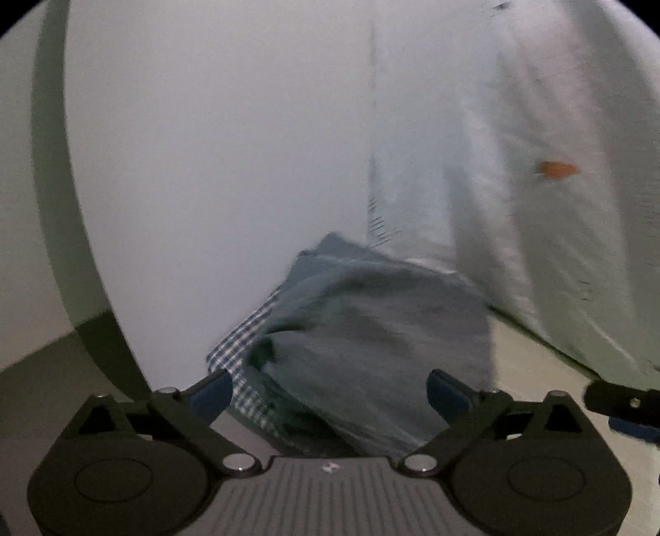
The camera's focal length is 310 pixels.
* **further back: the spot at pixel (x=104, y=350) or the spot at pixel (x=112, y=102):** the spot at pixel (x=104, y=350)
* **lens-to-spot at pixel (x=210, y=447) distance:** 2.5 inches
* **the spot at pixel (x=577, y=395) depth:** 14.5 inches
